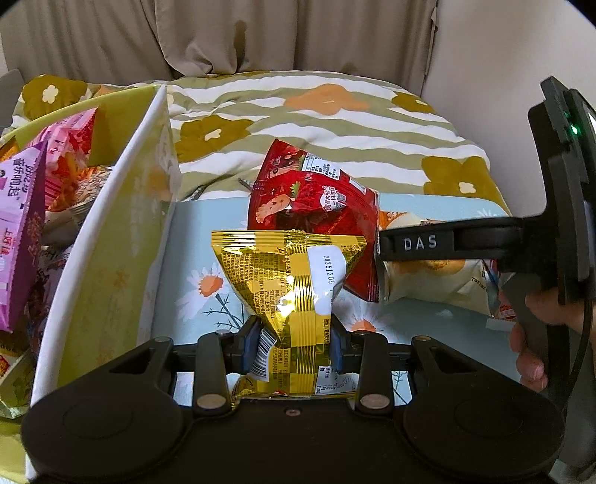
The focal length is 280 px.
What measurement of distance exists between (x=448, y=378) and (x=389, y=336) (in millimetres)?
150

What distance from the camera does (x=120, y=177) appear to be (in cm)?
12.7

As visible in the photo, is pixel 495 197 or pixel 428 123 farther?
pixel 428 123

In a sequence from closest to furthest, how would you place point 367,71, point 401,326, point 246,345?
point 246,345
point 401,326
point 367,71

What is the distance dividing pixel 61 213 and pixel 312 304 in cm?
19.3

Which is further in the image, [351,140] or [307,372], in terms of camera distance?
[351,140]

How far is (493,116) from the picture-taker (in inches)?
28.60

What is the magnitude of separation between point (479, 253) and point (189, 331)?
8.01 inches

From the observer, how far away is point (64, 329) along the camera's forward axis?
7.7 cm

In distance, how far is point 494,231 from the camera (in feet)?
0.365

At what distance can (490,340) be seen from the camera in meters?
0.205

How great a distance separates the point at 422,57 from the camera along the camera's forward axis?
983mm

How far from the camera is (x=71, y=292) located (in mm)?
85

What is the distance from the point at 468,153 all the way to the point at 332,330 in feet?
2.664

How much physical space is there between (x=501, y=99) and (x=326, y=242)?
1.046 meters

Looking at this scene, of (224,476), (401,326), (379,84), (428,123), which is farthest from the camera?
(379,84)

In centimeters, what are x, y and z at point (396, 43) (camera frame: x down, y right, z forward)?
(-103.6, 49.4, 96.5)

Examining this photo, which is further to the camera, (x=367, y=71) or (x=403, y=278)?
(x=367, y=71)

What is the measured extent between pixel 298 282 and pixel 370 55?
1.374m

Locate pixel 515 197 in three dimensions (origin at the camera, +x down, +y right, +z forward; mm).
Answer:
(-214, 762, 714)

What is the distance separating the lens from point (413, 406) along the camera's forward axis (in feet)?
0.184

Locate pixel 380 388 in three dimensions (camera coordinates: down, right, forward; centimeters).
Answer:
(3.5, 2.3, 6.7)

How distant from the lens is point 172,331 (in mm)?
200
